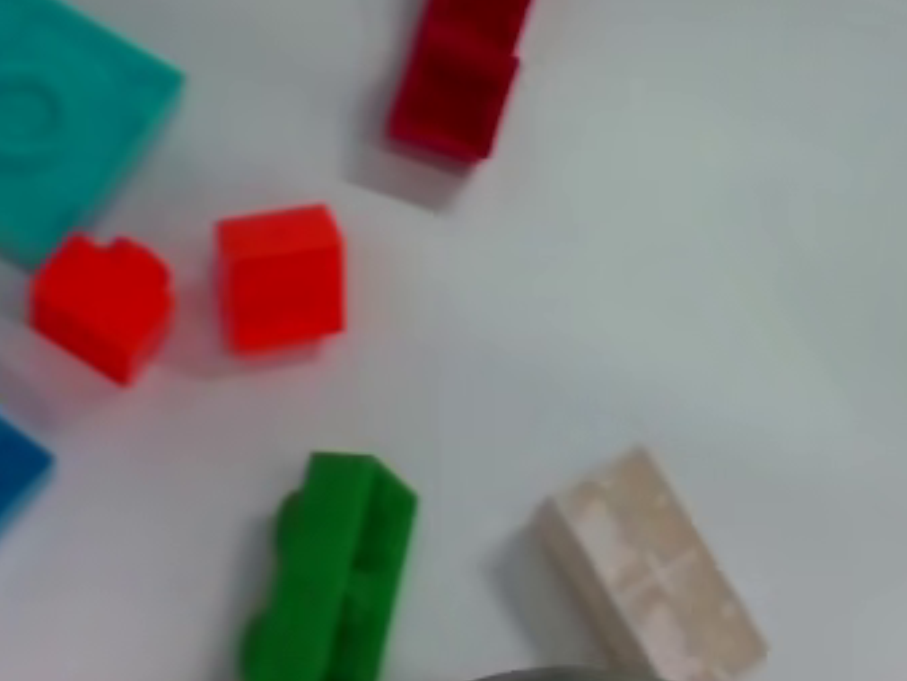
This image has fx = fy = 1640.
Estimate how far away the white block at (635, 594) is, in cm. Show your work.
Physical size ≈ 1.9 cm
Endpoints: (589, 624), (708, 549)
Apparent size = √((708 - 589)² + (624 - 549)²) = 141 px
Distance = focal length × physical size / apparent size = 1640 × 1.9 / 141 = 22.1 cm
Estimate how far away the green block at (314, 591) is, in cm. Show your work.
Physical size ≈ 1.6 cm
Endpoints: (269, 580), (392, 610)
Apparent size = √((392 - 269)² + (610 - 580)²) = 127 px
Distance = focal length × physical size / apparent size = 1640 × 1.6 / 127 = 20.7 cm
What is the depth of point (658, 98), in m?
0.257
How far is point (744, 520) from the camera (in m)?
0.232
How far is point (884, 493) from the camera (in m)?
0.239
